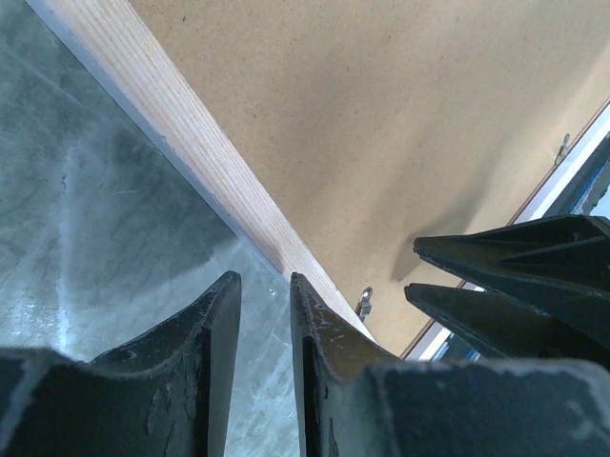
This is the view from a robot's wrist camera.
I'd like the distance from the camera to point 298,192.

16cm

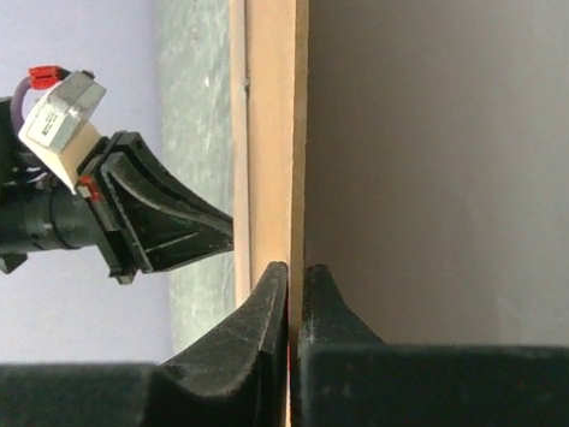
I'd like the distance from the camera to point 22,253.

42cm

